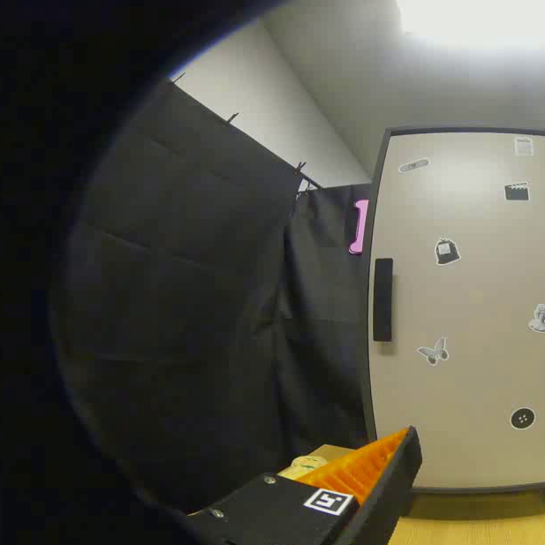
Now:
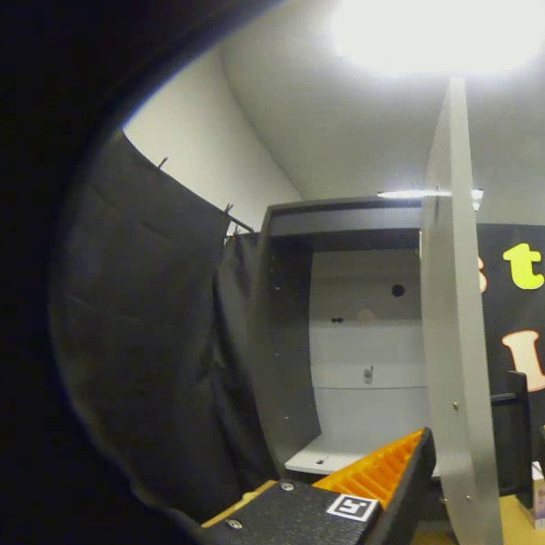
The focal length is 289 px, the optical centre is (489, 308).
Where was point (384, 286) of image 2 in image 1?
hidden
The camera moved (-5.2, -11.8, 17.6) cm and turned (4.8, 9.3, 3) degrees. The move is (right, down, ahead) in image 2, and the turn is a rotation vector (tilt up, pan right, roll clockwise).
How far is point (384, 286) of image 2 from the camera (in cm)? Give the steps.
In image 1: hidden, so can't triangulate
Depth by eye ≈ 80.4 cm
